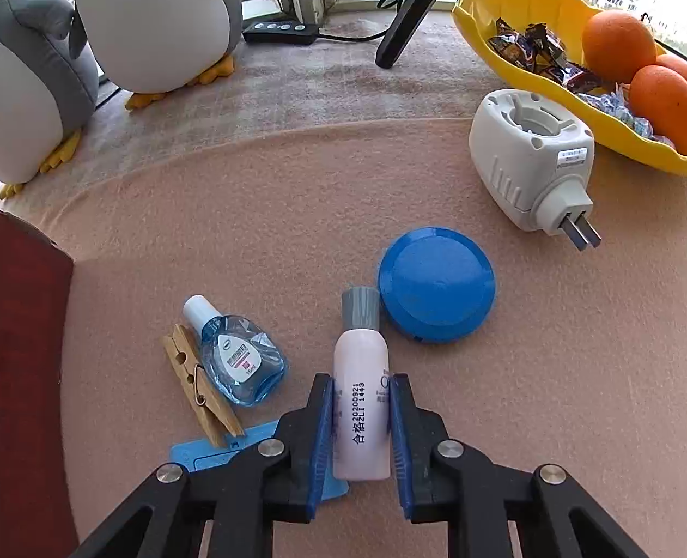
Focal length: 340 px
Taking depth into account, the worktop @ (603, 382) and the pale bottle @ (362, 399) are 12.0 cm apart.
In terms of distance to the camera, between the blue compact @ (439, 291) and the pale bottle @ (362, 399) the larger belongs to the blue compact.
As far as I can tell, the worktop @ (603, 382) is 12.0 cm from the camera.
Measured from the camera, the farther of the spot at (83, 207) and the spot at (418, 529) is the spot at (83, 207).
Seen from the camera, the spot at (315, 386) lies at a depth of 10.7 cm.
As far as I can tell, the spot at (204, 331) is 13.6 cm from the camera.
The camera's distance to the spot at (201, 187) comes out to 18.0 cm.
